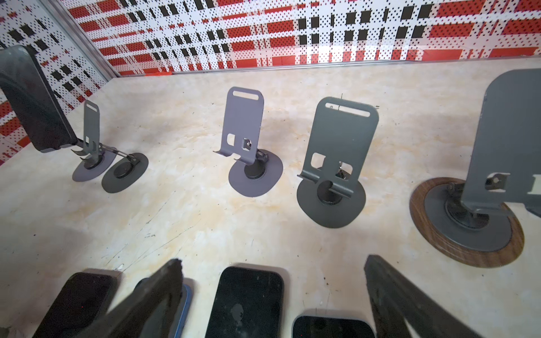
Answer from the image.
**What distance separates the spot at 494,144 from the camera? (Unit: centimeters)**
Around 14.3 centimeters.

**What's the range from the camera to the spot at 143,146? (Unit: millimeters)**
The depth is 389 millimeters.

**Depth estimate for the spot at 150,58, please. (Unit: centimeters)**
Maybe 62.4 centimeters.

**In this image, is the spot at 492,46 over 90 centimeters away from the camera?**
No.

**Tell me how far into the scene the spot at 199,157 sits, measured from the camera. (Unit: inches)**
13.4 inches.

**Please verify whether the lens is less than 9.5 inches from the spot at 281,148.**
No.

